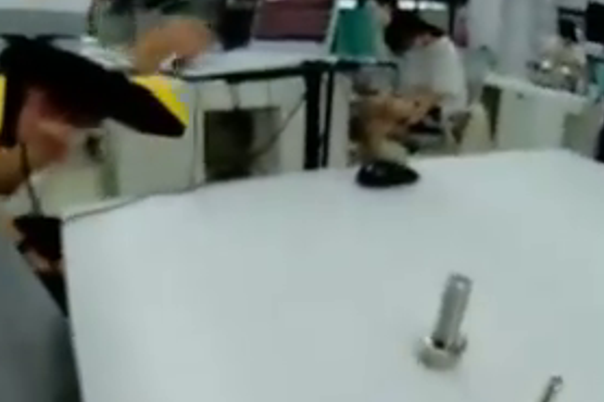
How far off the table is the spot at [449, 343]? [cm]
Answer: 1.7 cm
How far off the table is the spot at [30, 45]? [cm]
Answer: 22.0 cm
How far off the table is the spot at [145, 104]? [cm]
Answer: 18.3 cm
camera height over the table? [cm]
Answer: 21.5 cm
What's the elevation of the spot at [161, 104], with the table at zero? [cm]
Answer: 18.3 cm
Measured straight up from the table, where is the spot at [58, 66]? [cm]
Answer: 20.4 cm
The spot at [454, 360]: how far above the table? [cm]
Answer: 0.0 cm
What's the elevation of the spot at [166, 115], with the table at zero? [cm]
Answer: 17.8 cm
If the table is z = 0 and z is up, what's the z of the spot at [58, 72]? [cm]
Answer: 20.1 cm
